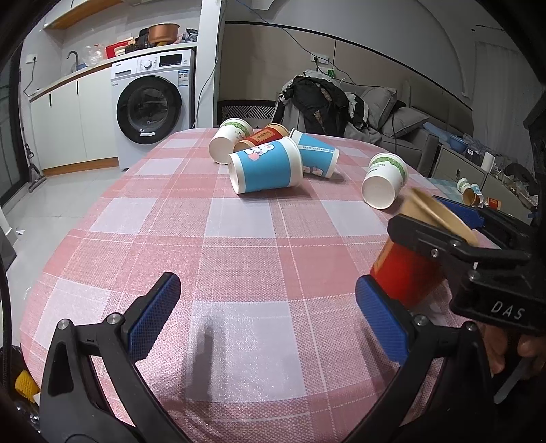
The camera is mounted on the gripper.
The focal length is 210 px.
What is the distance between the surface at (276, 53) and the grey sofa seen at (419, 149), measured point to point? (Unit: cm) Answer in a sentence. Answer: As the crow flies, the surface at (276, 53) to the grey sofa seen at (419, 149) is 154.6 centimetres.
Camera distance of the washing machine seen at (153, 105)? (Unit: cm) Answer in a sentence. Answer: Along the camera's viewing axis, the washing machine seen at (153, 105) is 122.1 centimetres out.
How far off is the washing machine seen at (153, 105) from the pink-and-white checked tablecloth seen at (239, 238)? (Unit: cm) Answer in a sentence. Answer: The washing machine seen at (153, 105) lies at a distance from the pink-and-white checked tablecloth seen at (239, 238) of about 152.9 centimetres.
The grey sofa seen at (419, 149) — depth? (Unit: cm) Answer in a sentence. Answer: The grey sofa seen at (419, 149) sits 144.2 centimetres from the camera.
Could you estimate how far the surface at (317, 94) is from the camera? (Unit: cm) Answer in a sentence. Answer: In this image, the depth of the surface at (317, 94) is roughly 108.0 centimetres.
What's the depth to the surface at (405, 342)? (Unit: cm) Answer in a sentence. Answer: The surface at (405, 342) has a depth from the camera of 5.4 centimetres.
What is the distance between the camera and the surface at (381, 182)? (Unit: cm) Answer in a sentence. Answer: Relative to the camera, the surface at (381, 182) sits at a depth of 25.6 centimetres.
